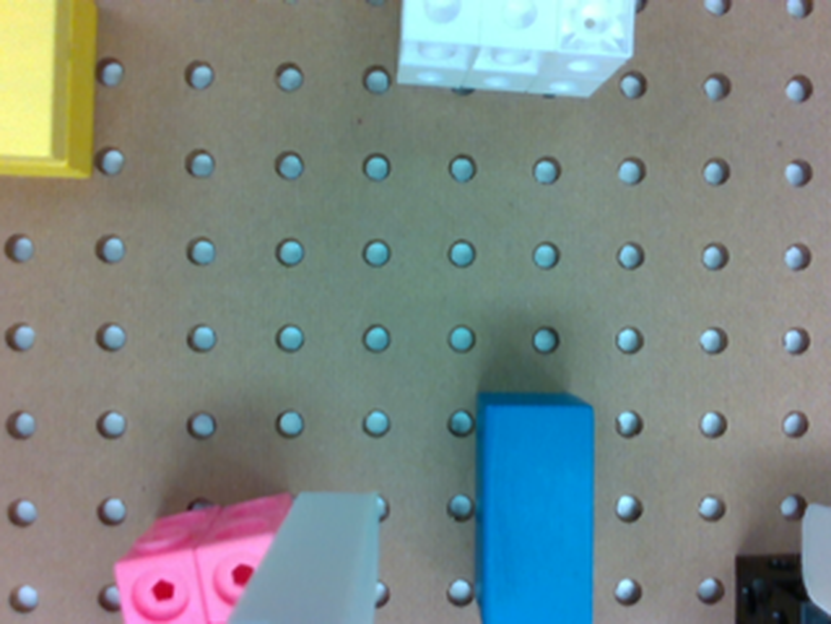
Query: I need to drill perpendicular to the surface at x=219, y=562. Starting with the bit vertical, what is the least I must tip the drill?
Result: 12°
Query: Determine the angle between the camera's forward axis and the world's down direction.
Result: 3°
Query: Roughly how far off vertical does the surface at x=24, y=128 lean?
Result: 89°
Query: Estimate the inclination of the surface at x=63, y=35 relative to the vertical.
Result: 1°
